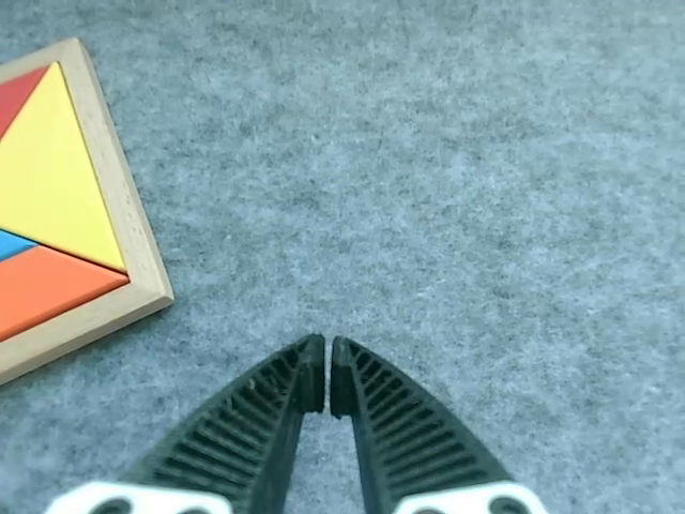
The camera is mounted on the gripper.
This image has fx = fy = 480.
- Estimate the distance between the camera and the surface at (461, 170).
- As far as I can tell, the surface at (461, 170) is 173 mm from the camera.
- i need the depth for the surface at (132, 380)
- The z-distance from the camera to the surface at (132, 380) is 156 mm.
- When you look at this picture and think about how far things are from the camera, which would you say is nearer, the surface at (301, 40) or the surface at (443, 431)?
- Of the surface at (301, 40) and the surface at (443, 431), nearest the camera position is the surface at (443, 431).
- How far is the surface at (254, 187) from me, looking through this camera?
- From the lens, the surface at (254, 187) is about 177 mm away.
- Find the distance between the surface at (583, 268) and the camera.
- Measured from the camera, the surface at (583, 268) is 158 mm away.
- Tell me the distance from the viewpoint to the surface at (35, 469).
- The distance between the lens and the surface at (35, 469) is 149 mm.
